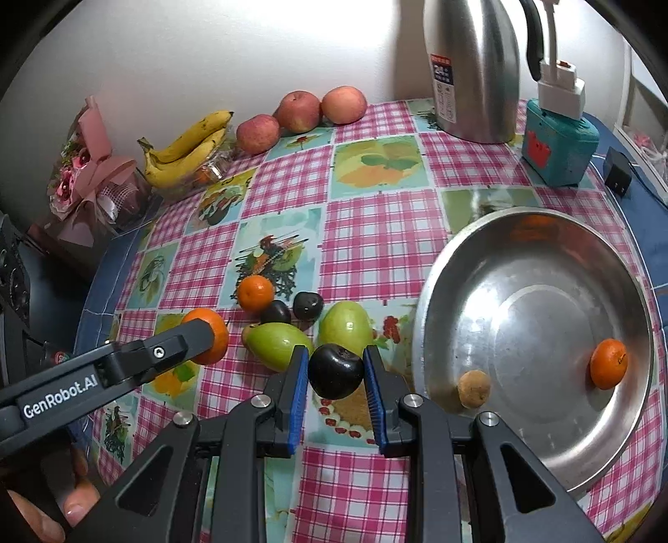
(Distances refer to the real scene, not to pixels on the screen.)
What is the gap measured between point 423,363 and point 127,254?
58.2 cm

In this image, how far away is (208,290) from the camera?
0.278 meters

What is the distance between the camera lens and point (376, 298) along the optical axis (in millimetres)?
210

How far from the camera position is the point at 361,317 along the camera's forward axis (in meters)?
0.177

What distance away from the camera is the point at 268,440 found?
6.3 cm

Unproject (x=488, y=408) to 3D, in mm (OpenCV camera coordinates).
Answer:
(111, 86, 143)

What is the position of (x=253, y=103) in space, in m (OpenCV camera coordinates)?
(-0.148, -0.341, 0.369)

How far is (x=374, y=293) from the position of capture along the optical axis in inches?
8.36

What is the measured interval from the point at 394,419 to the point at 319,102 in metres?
0.443

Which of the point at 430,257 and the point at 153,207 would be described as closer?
the point at 430,257

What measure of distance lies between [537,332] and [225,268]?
32.3cm

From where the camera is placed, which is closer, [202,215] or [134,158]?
[202,215]

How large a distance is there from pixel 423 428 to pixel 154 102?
646 millimetres

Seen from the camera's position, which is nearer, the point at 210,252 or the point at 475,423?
the point at 475,423

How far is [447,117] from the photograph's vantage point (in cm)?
25.7

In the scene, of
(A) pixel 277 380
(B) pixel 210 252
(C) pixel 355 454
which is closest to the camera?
(A) pixel 277 380

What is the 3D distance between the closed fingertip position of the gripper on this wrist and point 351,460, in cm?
9.6

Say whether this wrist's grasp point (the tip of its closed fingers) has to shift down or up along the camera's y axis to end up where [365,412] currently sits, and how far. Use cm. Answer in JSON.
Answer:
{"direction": "down", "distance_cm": 5.6}

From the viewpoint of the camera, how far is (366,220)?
0.815 ft

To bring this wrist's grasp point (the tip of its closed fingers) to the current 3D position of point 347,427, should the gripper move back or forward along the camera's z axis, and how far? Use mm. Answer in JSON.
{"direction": "forward", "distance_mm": 41}

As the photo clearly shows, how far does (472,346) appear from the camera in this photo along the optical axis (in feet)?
0.546

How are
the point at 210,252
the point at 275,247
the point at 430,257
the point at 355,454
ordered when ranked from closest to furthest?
the point at 355,454 < the point at 430,257 < the point at 275,247 < the point at 210,252

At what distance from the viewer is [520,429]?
126 mm

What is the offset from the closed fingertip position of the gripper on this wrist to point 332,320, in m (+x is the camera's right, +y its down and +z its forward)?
(-0.001, -0.013, 0.048)

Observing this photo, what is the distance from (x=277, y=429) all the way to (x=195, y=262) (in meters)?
0.307

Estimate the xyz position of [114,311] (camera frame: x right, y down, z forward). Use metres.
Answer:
(-0.407, 0.045, 0.347)

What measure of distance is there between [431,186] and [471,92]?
14.0cm
